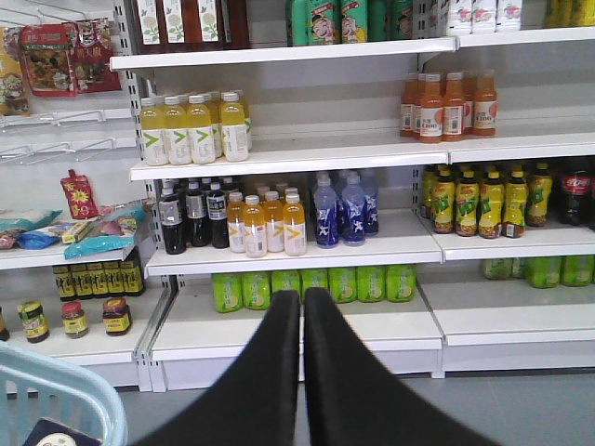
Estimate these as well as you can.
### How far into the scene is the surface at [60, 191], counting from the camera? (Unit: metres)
Around 1.647 metres.

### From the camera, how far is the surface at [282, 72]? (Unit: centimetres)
Around 150.0 centimetres.

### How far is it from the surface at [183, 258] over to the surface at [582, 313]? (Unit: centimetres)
That's roughly 126.6 centimetres.

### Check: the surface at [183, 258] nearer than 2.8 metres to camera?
Yes

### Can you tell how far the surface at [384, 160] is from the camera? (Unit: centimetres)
Estimated at 127.3 centimetres.

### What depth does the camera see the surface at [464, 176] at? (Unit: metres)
I'd say 1.409 metres.

